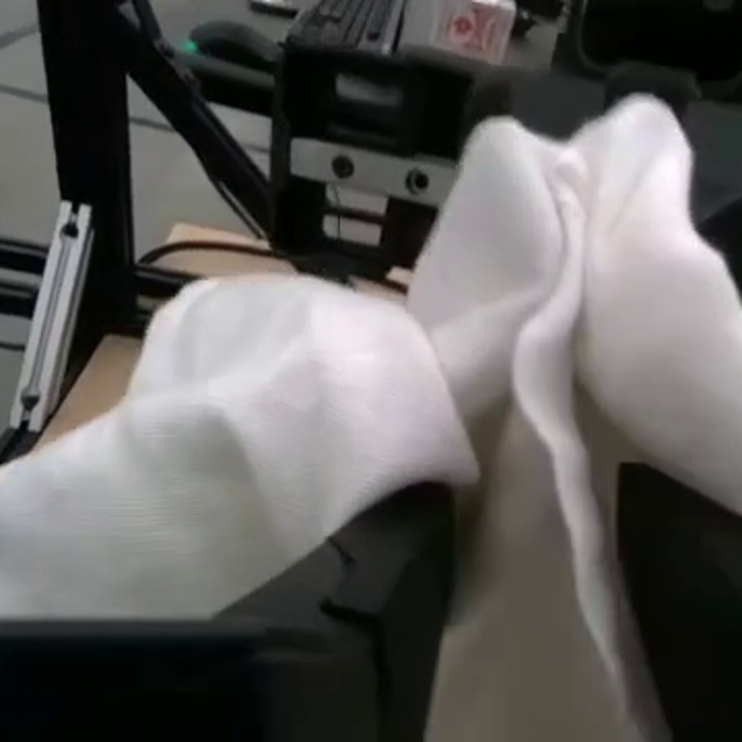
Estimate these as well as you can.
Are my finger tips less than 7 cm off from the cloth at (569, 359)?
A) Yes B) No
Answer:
A)
